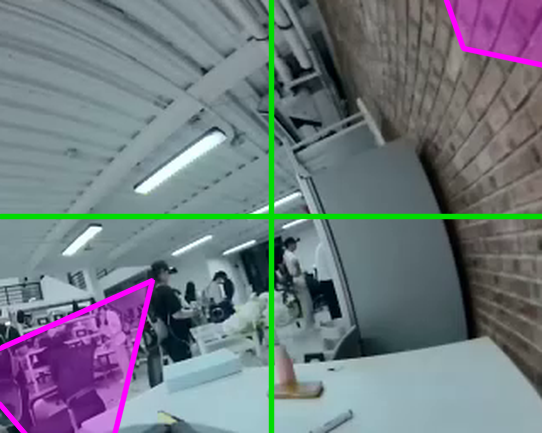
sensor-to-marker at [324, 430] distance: 0.42 m
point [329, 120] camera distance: 3.11 m
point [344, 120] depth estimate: 1.93 m
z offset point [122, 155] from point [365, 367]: 1.87 m
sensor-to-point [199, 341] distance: 2.05 m
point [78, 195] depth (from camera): 2.87 m
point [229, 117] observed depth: 3.06 m
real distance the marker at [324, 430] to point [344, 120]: 1.89 m
